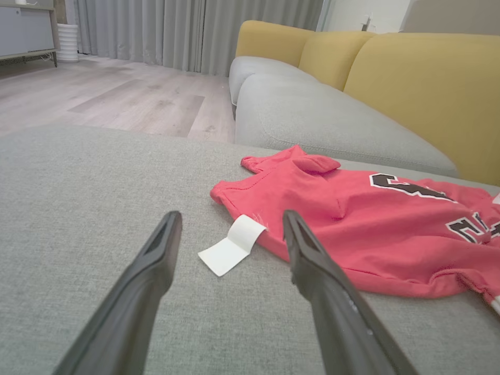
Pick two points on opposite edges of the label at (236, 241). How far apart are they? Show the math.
Real size ≈ 5.4 cm
Endpoints: (208, 267), (258, 223)
Apparent size = √((258 - 208)² + (267 - 223)²) = 67 px
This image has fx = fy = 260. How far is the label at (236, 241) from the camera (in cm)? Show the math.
Depth = focal length · real size / apparent size = 260 · 5.4 / 67 = 21.0 cm
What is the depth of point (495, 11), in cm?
93.3
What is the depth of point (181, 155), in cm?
34.6
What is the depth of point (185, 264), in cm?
18.9
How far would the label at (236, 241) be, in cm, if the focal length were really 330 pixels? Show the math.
Depth = focal length · real size / apparent size = 330 · 5.4 / 67 = 26.6 cm
